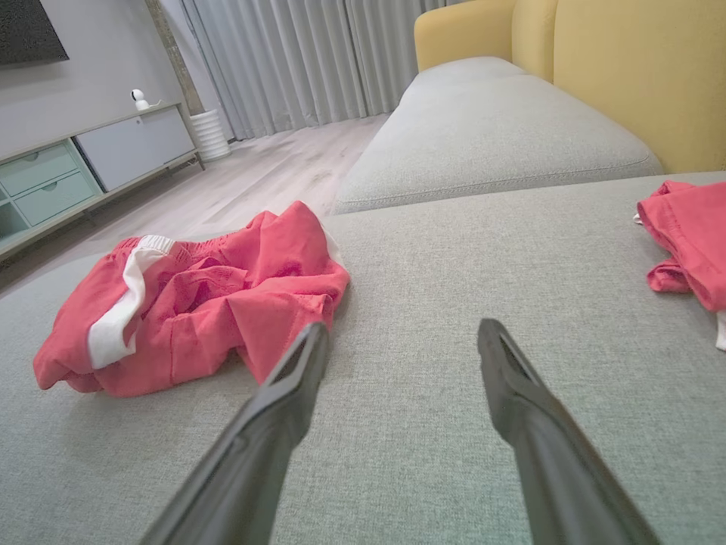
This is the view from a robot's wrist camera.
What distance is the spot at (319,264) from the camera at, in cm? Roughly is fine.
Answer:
29
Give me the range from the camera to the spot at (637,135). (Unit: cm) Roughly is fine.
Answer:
65
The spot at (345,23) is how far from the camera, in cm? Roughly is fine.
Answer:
332
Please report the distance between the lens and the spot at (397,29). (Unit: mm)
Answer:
3249
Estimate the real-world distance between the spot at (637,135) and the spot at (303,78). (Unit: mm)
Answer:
3474
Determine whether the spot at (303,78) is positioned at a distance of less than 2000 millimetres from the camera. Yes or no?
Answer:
no
